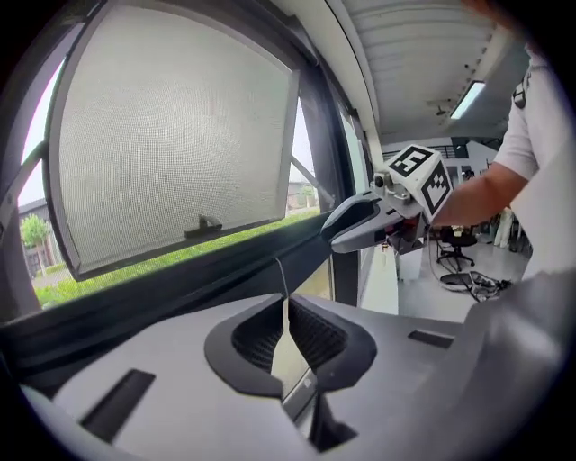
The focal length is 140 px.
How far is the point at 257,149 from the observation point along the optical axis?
48.7cm

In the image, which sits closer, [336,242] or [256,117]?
[336,242]

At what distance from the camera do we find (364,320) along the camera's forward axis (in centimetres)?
6.0

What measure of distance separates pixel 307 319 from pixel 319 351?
0.081 feet

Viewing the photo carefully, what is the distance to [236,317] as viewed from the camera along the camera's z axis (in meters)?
0.069

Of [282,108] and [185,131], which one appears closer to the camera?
[185,131]

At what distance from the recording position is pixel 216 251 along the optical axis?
13.8 centimetres

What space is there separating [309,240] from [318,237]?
4.4 cm

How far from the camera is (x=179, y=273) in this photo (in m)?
0.105

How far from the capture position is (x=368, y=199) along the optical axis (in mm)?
198

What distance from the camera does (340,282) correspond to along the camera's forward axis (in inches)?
23.89

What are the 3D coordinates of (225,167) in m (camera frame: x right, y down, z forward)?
(-0.202, -0.205, 0.410)

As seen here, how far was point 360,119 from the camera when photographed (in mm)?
1879

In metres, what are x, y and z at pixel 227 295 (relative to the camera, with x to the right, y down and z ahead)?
(-0.065, 0.074, 0.135)

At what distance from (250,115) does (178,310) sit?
0.584m

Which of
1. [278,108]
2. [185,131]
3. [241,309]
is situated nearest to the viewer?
[241,309]

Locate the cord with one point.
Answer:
[283, 278]

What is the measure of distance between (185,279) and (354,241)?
193 mm
